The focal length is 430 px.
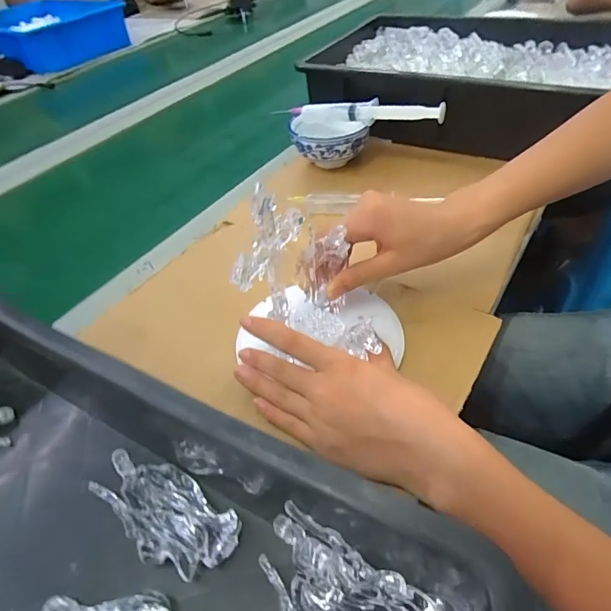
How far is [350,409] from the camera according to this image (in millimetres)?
264

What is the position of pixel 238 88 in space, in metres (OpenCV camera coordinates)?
(-0.130, -0.423, 0.841)

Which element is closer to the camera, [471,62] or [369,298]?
[369,298]

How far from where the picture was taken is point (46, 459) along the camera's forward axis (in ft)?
0.986

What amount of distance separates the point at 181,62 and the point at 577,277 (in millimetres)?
1173

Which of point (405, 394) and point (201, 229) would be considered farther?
point (201, 229)

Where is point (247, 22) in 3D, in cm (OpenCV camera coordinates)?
(-17.3, -83.9, 128.3)

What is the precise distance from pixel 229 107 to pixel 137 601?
74.6cm

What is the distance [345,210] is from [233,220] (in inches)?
4.85

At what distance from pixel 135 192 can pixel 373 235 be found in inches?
18.07

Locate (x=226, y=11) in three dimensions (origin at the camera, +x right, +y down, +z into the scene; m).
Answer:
(-0.240, -0.899, 1.318)

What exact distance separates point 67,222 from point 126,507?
1.599ft

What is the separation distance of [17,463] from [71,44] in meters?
1.308

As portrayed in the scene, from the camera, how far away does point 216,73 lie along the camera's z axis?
2.937ft

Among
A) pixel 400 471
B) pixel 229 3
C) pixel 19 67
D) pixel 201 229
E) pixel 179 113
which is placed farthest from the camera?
pixel 229 3

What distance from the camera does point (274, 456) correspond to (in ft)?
0.620

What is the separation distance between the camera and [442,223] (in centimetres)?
32.7

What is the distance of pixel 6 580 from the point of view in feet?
0.816

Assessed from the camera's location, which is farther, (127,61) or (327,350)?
(127,61)

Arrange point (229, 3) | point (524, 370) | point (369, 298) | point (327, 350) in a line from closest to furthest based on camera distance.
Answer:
1. point (327, 350)
2. point (369, 298)
3. point (524, 370)
4. point (229, 3)

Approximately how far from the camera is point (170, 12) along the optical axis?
1468 mm

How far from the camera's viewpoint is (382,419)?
0.254 metres

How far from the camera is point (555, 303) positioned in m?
1.144
